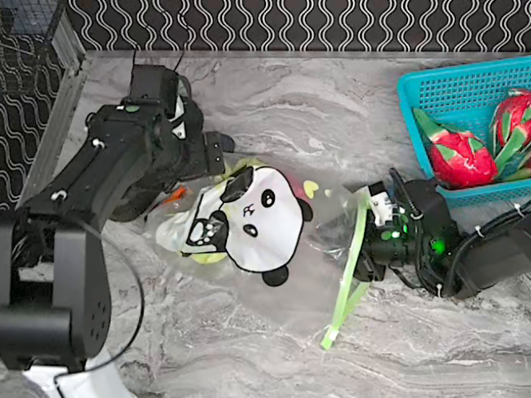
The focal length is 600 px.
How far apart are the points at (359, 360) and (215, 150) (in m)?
0.37
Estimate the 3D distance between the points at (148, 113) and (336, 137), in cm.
47.6
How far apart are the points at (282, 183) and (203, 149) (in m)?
0.13
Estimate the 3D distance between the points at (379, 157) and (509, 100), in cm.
25.1
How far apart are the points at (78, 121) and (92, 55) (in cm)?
19.3
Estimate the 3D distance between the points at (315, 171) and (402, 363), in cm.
34.8
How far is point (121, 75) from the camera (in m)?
1.20
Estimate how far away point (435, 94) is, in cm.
109.1
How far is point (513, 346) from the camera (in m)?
0.87
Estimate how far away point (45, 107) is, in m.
1.19
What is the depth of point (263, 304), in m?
0.89
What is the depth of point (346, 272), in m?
0.81
